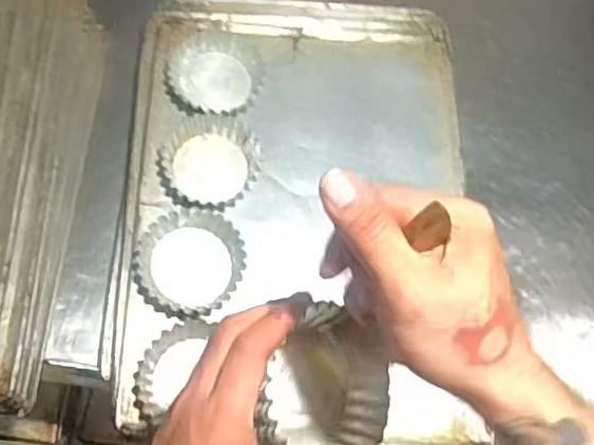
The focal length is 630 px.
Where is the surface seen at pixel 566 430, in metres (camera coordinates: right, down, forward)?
(0.119, 0.093, 0.298)

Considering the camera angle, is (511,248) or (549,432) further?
(511,248)

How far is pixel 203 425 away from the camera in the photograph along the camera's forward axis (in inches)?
13.26

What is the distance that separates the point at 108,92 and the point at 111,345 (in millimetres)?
295

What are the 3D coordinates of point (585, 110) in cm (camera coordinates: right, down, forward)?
(32.6, -12.9, 75.4)

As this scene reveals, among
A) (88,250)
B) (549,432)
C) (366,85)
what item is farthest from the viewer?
(366,85)

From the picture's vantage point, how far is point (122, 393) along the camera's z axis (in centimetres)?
54.4

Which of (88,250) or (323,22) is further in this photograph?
(323,22)

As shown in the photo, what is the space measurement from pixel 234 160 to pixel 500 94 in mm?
327

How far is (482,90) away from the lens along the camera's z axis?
753 millimetres

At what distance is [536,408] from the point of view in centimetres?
29.8

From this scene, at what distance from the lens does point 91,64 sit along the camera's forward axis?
2.240ft

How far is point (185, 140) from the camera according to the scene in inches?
25.43

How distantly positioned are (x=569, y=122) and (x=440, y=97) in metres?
0.16

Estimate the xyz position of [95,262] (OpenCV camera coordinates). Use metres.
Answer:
(-0.209, 0.041, 0.634)

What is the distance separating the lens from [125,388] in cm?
54.5

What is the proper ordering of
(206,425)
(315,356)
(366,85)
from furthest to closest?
(366,85)
(315,356)
(206,425)

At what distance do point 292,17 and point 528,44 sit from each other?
0.935 ft

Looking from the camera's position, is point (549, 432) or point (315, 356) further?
point (315, 356)

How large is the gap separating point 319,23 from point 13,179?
409 millimetres

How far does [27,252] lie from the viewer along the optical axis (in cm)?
50.0

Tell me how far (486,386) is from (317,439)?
0.14 meters

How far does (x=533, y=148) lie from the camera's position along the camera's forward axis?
0.73 m
